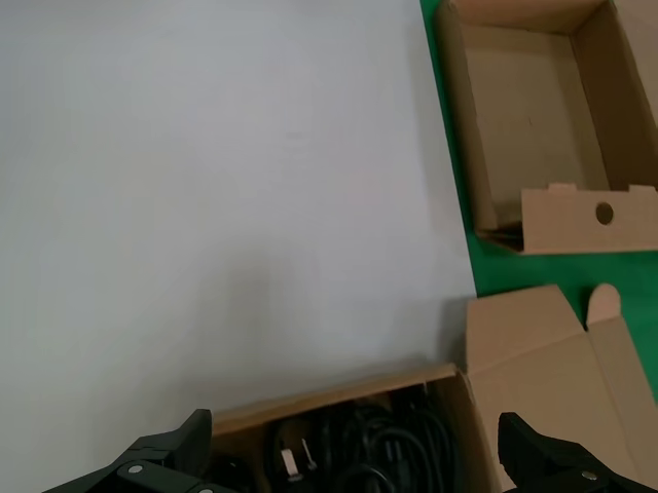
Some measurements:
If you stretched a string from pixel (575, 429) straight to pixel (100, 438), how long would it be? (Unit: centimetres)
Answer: Approx. 34.7 cm.
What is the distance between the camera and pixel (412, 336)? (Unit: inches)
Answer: Approx. 12.4 in.
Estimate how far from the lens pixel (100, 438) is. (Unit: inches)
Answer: Approx. 9.5 in.
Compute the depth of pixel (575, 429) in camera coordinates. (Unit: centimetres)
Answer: Approx. 32.0 cm.
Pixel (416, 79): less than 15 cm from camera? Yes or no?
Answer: No.
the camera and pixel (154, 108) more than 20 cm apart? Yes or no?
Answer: Yes.
